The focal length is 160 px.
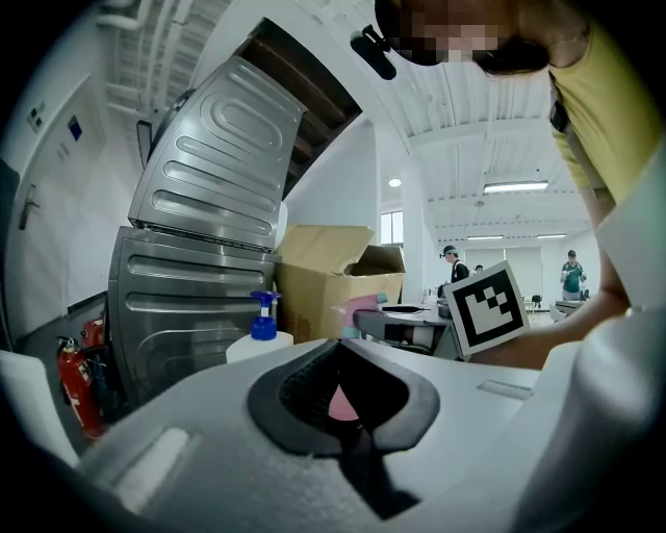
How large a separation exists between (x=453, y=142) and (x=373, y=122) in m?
0.99

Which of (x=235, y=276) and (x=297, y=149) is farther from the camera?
(x=297, y=149)

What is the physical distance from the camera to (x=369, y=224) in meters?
1.20

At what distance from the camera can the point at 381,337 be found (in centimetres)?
17.2

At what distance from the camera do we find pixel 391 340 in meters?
0.17

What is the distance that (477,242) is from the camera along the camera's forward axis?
3.82m

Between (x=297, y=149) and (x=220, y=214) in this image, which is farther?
(x=297, y=149)

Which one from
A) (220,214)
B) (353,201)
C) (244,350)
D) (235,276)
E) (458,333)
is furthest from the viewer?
(353,201)

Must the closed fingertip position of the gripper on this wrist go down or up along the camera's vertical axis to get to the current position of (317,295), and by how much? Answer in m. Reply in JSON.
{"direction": "down", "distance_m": 0.054}

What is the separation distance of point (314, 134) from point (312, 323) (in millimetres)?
1733

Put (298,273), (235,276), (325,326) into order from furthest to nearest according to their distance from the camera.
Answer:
(298,273), (325,326), (235,276)

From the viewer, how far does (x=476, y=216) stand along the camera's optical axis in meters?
2.94

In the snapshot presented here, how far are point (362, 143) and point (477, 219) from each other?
3811 mm

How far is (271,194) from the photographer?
1.787ft

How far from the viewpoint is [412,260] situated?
1.73 metres

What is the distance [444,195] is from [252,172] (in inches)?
137.46

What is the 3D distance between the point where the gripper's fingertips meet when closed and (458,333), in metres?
0.11

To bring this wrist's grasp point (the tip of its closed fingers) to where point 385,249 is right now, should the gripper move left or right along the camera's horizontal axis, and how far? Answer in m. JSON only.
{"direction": "right", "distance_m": 0.250}

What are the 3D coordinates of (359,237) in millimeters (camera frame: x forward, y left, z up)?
(576, -98, 98)

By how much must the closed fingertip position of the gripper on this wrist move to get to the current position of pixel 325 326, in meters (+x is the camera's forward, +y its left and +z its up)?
(0.406, 0.035, -0.161)

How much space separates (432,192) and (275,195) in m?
3.22

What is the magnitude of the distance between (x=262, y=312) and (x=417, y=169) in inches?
99.57

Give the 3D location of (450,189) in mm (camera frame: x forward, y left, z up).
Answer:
(2432, -2232, 1418)

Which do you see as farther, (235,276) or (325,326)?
(325,326)

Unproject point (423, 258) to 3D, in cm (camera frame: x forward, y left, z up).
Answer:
(165.7, -102.9, 6.1)

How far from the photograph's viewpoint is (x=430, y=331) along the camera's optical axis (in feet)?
0.47

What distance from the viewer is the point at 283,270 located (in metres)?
0.65
